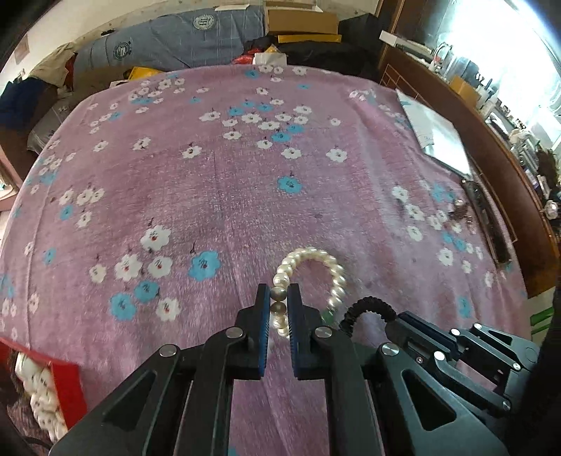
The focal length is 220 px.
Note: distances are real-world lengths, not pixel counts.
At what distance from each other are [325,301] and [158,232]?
14.6cm

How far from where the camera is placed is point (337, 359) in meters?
0.064

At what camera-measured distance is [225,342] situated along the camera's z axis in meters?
0.073

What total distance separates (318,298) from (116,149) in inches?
11.25

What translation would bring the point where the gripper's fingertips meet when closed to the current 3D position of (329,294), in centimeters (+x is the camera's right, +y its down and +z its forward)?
(3.9, 1.1, 2.7)

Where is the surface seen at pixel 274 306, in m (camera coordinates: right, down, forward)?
(-0.003, 0.041, 0.119)

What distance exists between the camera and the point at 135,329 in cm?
12.4

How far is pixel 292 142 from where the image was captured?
23.0cm

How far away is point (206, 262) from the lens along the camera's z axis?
157 mm

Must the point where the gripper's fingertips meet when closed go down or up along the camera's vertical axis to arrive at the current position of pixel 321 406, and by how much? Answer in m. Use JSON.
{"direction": "down", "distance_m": 0.090}

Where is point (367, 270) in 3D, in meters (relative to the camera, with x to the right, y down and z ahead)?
(0.075, 0.030, 0.170)

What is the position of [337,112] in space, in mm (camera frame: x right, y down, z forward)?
(88, -183, 278)

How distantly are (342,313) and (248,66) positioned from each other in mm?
419

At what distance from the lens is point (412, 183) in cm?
22.9

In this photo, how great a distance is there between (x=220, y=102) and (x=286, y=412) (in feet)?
1.170

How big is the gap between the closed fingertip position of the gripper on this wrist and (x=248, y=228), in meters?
0.064

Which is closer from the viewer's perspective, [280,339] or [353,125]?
[280,339]

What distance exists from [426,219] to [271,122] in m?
0.220

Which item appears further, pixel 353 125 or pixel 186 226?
pixel 353 125

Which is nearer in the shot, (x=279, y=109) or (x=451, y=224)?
(x=451, y=224)

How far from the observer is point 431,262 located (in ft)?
0.597

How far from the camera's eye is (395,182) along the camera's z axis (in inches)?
8.84

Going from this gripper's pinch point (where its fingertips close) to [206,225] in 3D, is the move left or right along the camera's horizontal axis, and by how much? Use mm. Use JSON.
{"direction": "left", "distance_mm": 60}

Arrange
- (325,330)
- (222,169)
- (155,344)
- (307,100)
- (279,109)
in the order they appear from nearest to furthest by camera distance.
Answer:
(325,330) < (155,344) < (222,169) < (279,109) < (307,100)

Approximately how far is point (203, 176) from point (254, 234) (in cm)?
7.9

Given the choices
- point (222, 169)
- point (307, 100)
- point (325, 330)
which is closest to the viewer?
point (325, 330)

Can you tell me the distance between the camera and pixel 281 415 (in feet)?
0.366
